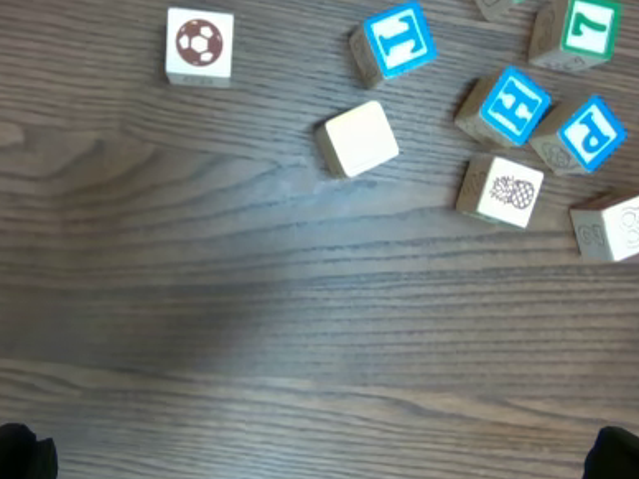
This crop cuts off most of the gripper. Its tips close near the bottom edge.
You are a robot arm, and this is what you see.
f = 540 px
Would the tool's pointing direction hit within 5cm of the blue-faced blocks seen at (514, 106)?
no
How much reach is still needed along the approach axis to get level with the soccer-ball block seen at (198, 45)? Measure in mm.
198mm
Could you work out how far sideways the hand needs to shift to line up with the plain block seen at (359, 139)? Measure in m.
right: 0.030m
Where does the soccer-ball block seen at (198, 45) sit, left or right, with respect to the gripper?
left
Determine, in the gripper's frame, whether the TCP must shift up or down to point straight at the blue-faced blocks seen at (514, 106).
up
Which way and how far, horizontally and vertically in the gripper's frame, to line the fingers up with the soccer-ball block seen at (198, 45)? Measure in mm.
left: 47mm; up: 56mm
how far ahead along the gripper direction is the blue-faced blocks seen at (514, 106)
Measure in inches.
8.4in
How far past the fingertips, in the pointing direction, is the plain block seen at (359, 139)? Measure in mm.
195mm
